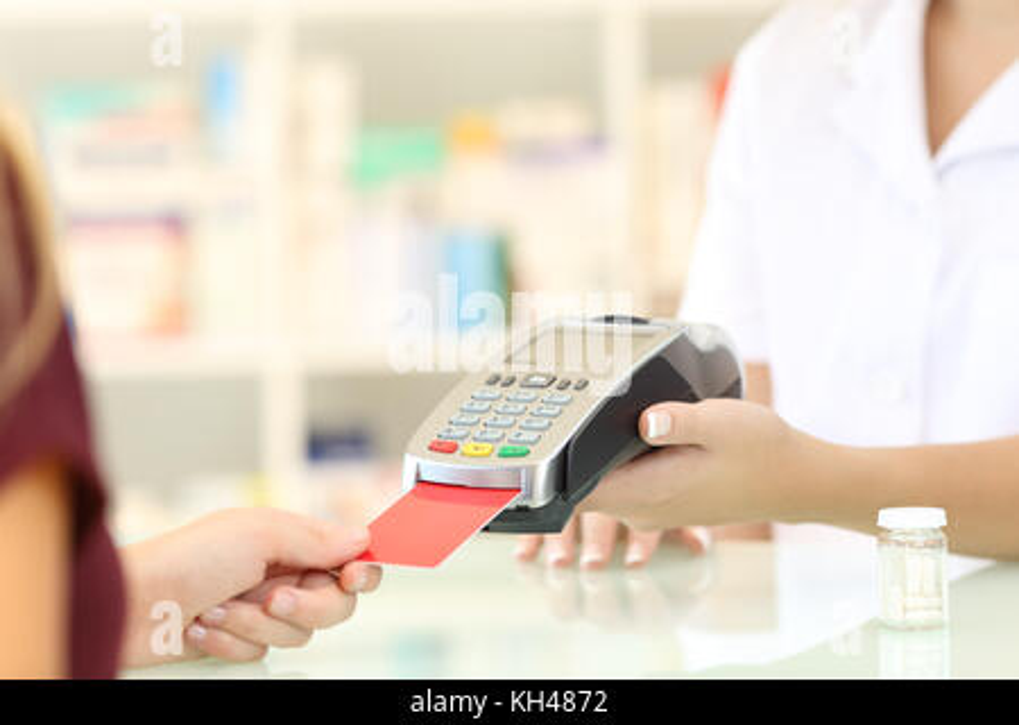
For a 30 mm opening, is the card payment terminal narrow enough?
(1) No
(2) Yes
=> 1
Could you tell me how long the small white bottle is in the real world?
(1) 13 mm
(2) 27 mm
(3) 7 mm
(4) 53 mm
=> 4
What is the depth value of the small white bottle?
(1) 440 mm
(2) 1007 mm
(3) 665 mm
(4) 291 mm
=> 2
